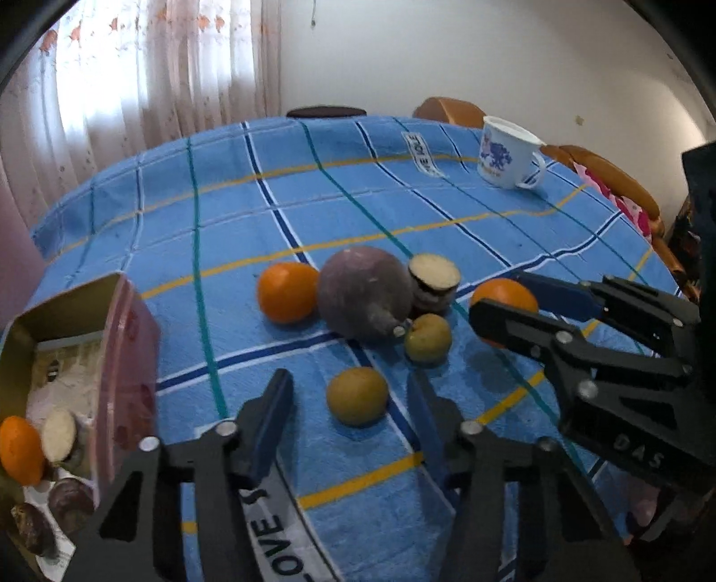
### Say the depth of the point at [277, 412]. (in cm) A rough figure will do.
9

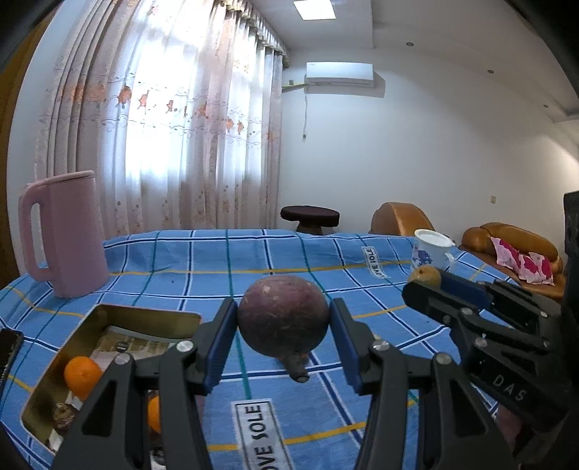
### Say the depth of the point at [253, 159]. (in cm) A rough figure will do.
203

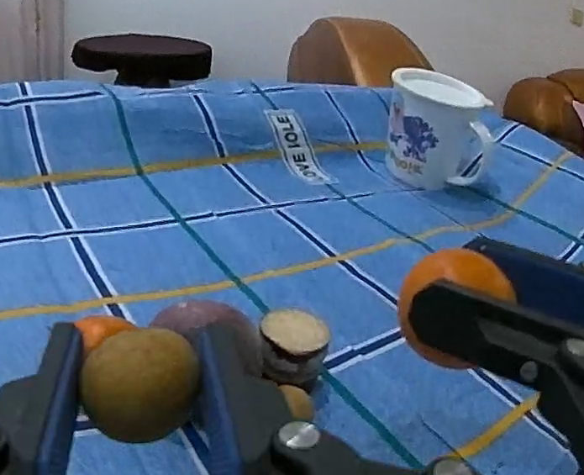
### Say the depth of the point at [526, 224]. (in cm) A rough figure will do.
44

